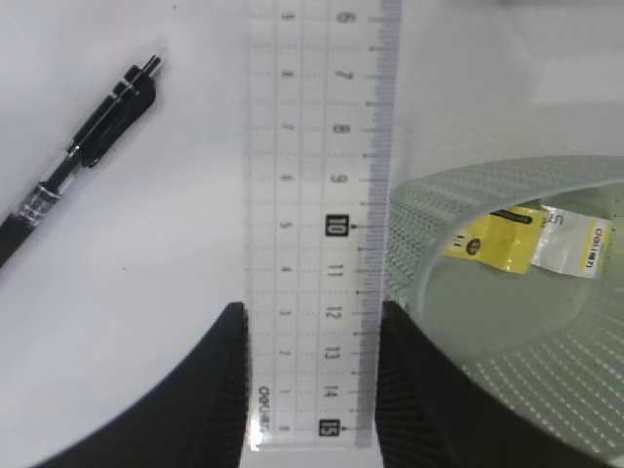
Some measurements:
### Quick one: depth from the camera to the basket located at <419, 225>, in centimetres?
Somewhere near 20.7 centimetres.

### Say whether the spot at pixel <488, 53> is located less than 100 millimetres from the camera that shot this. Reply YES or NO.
NO

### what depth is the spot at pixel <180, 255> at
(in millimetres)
Approximately 245 millimetres.

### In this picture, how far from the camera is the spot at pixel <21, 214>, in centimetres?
It's roughly 21.2 centimetres from the lens.

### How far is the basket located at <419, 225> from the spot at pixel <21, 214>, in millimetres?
It's about 174 millimetres.

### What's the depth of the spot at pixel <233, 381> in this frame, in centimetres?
About 9.1 centimetres from the camera.

